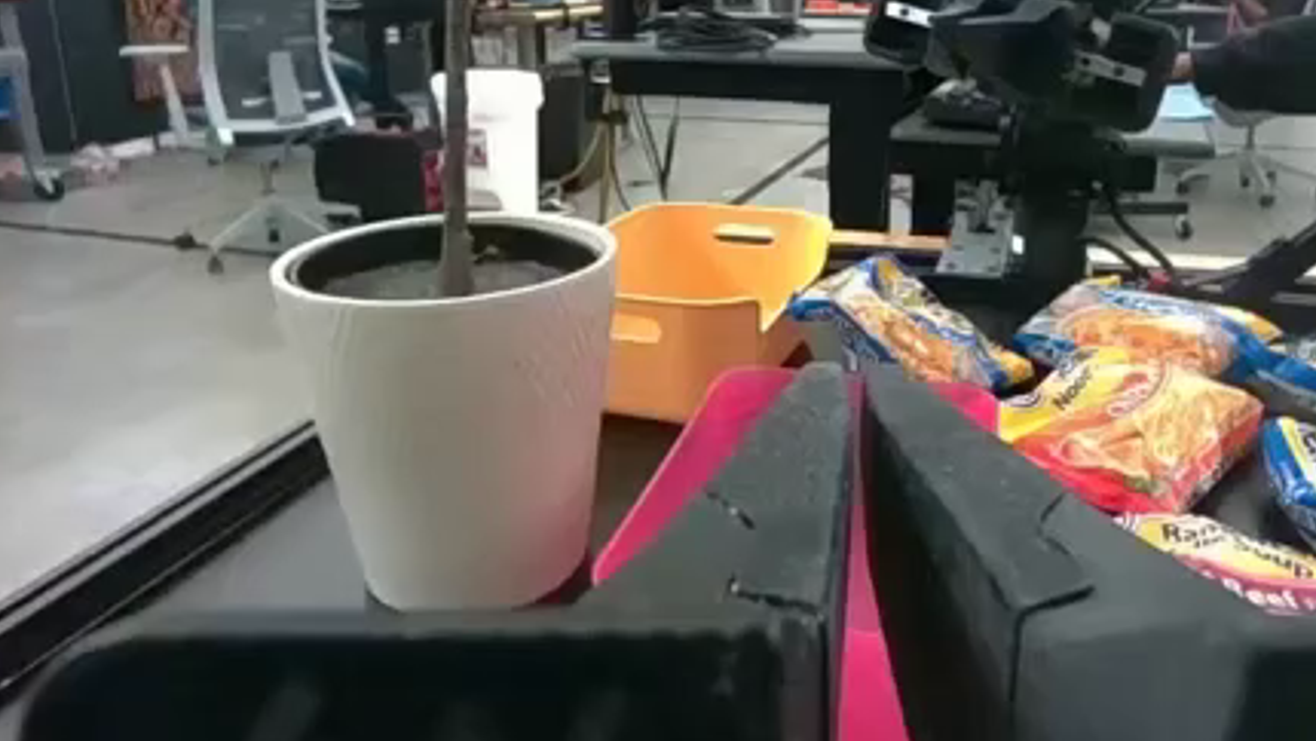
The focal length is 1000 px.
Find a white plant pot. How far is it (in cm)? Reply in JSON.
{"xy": [454, 381], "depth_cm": 35.4}
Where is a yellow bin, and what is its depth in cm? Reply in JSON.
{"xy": [717, 258], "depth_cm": 73.0}
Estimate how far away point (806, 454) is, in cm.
8.1
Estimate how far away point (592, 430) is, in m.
0.414
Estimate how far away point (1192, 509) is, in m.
0.463
